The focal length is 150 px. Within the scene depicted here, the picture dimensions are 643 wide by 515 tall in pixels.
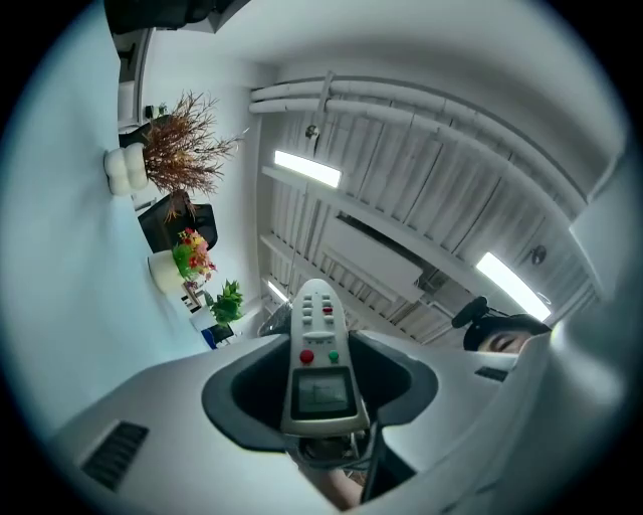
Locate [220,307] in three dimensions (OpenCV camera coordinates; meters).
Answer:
(-0.501, 0.267, 0.660)

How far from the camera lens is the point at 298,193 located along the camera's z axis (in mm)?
3147

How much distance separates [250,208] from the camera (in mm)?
3499

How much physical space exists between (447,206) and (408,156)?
2.858ft

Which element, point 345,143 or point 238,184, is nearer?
point 345,143

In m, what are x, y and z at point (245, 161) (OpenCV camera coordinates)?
(-1.594, -1.985, 2.755)

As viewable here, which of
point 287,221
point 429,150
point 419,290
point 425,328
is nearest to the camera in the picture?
point 429,150

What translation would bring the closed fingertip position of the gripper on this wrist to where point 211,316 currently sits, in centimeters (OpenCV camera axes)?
(-50.8, 23.3, 47.2)

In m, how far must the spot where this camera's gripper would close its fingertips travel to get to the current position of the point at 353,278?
3.228

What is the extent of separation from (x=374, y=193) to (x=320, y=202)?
3.550 feet

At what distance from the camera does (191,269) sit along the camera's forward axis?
1.150 feet

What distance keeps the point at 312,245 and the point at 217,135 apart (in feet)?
9.942

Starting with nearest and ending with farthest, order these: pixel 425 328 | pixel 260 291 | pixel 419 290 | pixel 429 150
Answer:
pixel 429 150
pixel 419 290
pixel 425 328
pixel 260 291

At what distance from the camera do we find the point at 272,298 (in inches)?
223.22

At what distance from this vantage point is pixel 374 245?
2.276m

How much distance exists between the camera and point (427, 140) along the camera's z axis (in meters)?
1.457

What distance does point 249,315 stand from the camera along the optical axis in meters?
5.437

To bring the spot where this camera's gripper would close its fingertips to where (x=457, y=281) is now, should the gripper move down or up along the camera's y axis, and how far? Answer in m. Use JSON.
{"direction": "down", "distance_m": 0.319}

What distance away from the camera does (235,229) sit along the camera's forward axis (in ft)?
11.355

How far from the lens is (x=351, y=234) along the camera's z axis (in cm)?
246.5

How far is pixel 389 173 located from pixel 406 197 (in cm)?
43.4

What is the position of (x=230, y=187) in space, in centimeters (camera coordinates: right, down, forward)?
(-191.2, -142.3, 280.9)

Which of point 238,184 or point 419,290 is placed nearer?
point 419,290

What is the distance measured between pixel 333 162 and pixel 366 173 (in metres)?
0.646

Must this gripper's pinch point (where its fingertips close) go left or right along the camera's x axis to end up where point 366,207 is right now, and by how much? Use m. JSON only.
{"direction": "right", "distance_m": 0.709}

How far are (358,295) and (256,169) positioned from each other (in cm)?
370.6
